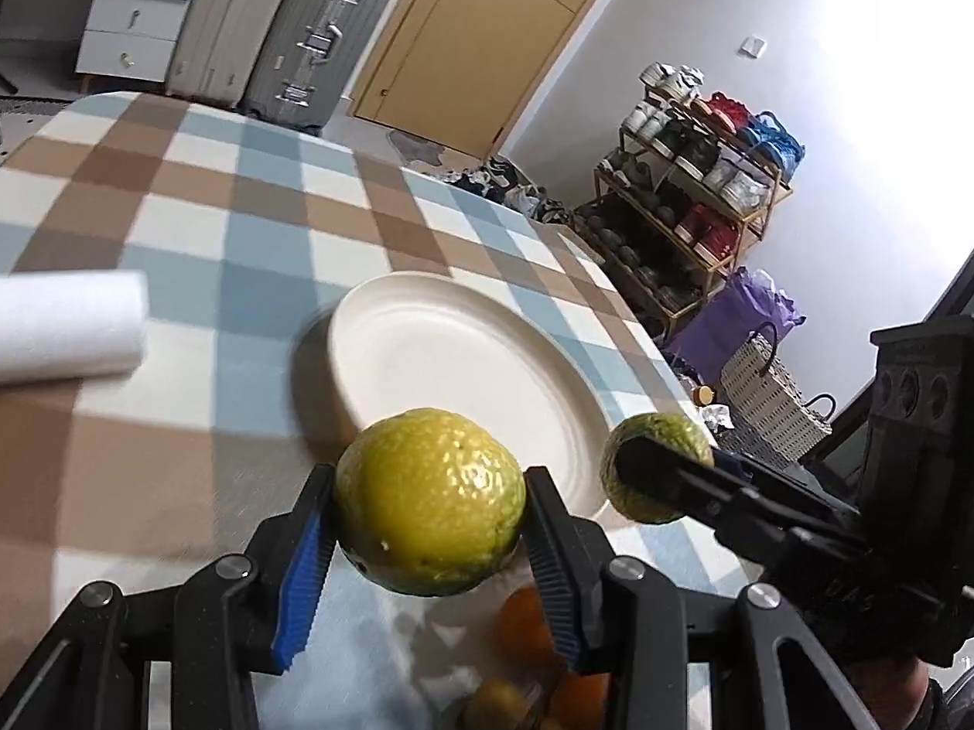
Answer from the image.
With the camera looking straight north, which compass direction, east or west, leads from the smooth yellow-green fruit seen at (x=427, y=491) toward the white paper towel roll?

West.

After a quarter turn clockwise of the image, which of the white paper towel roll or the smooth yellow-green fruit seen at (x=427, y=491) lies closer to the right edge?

The white paper towel roll.

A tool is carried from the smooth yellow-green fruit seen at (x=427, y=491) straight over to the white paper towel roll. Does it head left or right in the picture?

Left.

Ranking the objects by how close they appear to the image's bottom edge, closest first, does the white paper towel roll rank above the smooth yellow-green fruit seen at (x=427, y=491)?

No.

